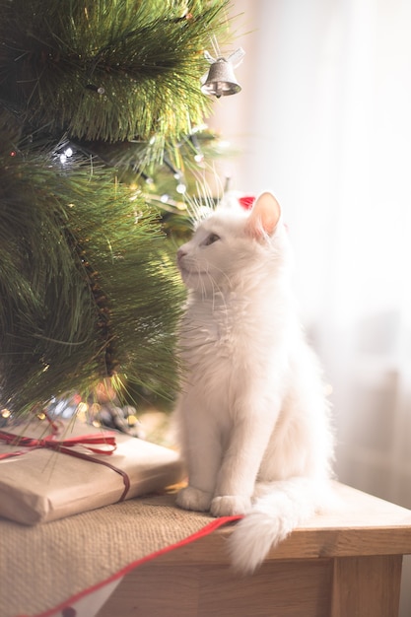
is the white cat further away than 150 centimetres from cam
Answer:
no
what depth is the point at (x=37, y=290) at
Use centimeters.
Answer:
84.2 centimetres
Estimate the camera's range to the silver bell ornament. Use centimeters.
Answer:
91.4 centimetres
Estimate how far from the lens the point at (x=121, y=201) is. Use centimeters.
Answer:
87.3 centimetres
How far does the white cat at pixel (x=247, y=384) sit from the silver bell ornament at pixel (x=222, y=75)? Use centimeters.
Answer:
31.2 centimetres
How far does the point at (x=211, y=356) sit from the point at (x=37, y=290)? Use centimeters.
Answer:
21.1 centimetres
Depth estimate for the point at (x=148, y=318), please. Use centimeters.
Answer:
85.3 centimetres
